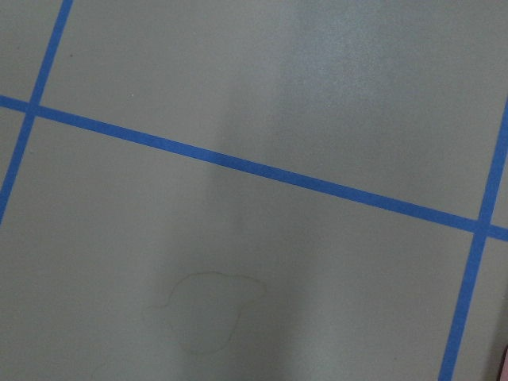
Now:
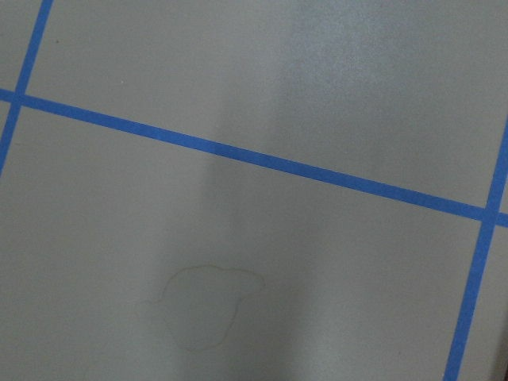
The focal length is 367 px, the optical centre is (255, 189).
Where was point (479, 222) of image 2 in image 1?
[472, 234]
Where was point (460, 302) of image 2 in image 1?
[454, 310]
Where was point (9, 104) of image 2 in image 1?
[23, 114]
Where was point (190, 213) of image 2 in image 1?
[195, 221]
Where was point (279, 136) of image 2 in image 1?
[281, 149]
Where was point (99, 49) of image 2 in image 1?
[111, 63]
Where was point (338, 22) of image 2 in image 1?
[339, 42]
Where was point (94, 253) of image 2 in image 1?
[102, 258]
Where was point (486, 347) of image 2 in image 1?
[478, 353]
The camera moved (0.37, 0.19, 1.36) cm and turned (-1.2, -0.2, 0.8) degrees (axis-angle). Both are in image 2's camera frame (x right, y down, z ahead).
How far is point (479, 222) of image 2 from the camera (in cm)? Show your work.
In image 1: (472, 234)
Lens distortion: small
Corrected for the turn = (472, 234) rotated by (1.2, 0.2, -0.8) degrees = (474, 223)
Disparity in x = 474 - 479 = -5 px, too small to triangulate
Estimated depth: about 27.8 cm
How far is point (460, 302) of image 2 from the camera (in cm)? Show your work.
In image 1: (454, 310)
Lens distortion: small
Corrected for the turn = (454, 310) rotated by (1.2, 0.2, -0.8) degrees = (456, 299)
Disparity in x = 456 - 460 = -4 px, too small to triangulate
Estimated depth: about 27.6 cm
